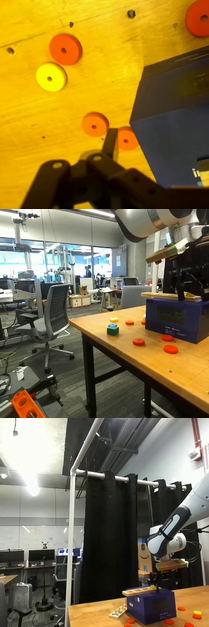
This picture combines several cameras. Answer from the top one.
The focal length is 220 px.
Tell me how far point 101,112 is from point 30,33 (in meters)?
0.130

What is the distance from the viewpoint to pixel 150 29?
0.244 metres

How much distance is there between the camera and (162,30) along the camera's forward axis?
0.242 metres

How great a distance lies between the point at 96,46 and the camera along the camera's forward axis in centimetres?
27.0

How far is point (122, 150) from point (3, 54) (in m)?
0.207

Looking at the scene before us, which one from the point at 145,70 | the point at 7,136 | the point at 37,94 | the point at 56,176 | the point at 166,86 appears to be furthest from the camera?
the point at 7,136

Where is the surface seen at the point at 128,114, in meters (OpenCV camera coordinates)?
(0.033, 0.014, 0.309)

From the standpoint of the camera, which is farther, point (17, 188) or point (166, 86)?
point (17, 188)

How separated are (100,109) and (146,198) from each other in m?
0.239

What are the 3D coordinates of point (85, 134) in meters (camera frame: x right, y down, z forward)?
(-0.028, 0.046, 0.344)

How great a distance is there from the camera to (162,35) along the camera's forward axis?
0.245m

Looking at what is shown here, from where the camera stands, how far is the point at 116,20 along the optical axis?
0.819 ft

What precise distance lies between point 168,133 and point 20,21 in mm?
220

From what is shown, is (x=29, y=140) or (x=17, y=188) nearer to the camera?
(x=29, y=140)

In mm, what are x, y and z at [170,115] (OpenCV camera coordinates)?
(47, 8, 155)

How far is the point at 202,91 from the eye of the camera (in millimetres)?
159

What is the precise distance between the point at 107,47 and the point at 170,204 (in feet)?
0.725

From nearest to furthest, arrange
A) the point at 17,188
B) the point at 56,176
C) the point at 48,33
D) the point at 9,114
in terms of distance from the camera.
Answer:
the point at 56,176 < the point at 48,33 < the point at 9,114 < the point at 17,188

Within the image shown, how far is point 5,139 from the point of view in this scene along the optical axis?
387 millimetres

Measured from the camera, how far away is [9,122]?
14.37 inches

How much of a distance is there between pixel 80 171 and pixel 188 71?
0.457ft

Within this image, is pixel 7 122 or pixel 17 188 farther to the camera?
pixel 17 188

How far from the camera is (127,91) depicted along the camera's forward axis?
290mm
